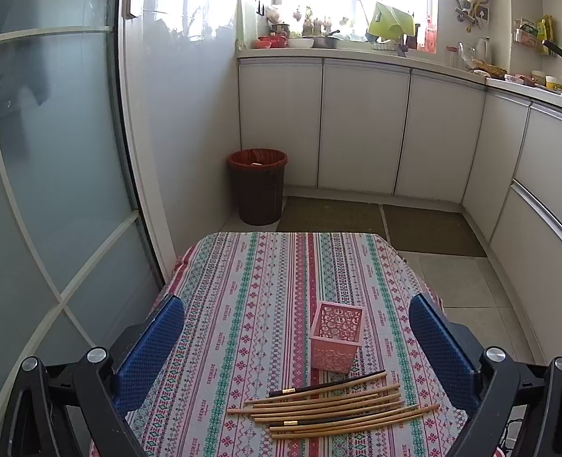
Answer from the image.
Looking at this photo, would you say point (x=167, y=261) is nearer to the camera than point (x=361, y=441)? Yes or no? No
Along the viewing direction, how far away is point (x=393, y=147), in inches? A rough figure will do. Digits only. 49
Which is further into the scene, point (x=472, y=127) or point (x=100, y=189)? point (x=472, y=127)
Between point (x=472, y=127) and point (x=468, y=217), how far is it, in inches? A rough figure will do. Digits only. 19
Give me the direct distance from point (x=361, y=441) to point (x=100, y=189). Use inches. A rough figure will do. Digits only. 23
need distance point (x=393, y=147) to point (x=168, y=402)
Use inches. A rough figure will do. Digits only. 52
